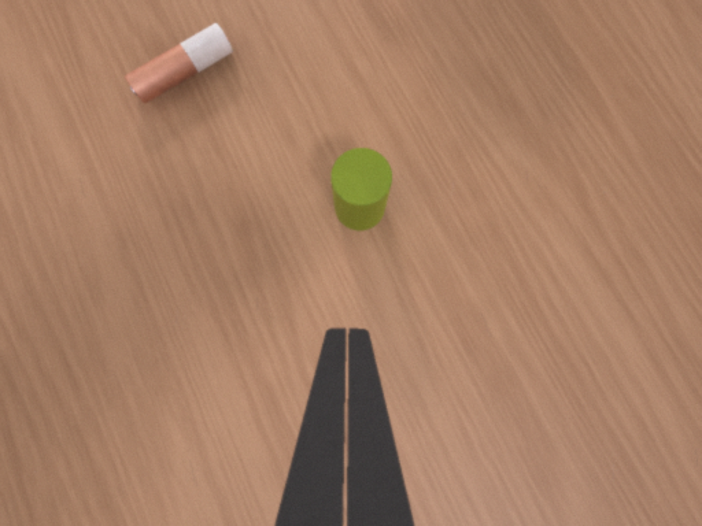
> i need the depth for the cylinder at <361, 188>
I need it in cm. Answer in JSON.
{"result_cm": 20.8}
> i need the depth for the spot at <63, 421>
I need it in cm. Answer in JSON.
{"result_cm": 23.3}
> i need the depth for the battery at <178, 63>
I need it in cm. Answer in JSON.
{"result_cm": 25.6}
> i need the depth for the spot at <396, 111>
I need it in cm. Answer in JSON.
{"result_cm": 26.8}
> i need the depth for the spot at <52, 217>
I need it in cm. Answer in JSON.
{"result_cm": 25.5}
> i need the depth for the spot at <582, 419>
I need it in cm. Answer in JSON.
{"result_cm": 23.3}
